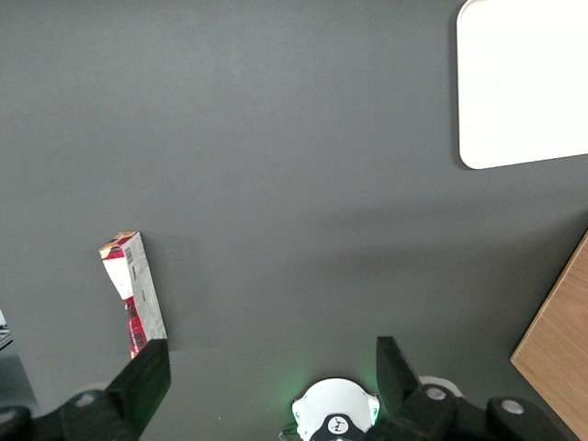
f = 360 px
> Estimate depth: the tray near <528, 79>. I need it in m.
The tray near <528, 79> sits about 0.575 m away.
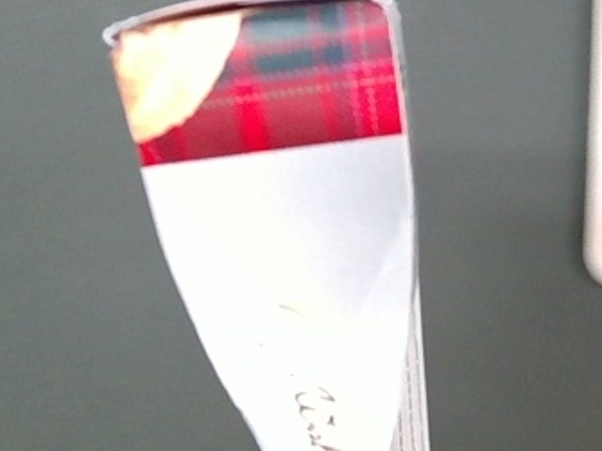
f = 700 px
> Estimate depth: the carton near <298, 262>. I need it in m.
The carton near <298, 262> sits about 0.131 m away.
